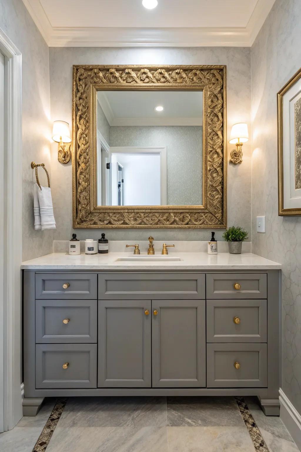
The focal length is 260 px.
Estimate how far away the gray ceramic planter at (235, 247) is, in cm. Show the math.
Edges: (228, 247), (241, 247)
Real span: about 10.1 cm
Span in the image = 241 - 228 = 13 px
Distance from the camera = focal length * real span / span in the image = 260 * 10.1 / 13 = 202.0 cm
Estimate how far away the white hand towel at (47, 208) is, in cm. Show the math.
Edges: (44, 187), (48, 229)
Real span: about 28.5 cm
Span in the image = sqrt((48 - 44)^2 + (229 - 187)^2) = 42 px
Distance from the camera = focal length * real span / span in the image = 260 * 28.5 / 42 = 176.4 cm
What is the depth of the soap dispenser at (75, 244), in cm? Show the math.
Edges: (74, 233), (74, 255)
Real span: about 16.5 cm
Span in the image = 255 - 233 = 22 px
Distance from the camera = focal length * real span / span in the image = 260 * 16.5 / 22 = 195.0 cm
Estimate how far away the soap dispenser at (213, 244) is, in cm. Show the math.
Edges: (212, 231), (212, 254)
Real span: about 17.6 cm
Span in the image = 254 - 231 = 23 px
Distance from the camera = focal length * real span / span in the image = 260 * 17.6 / 23 = 199.0 cm
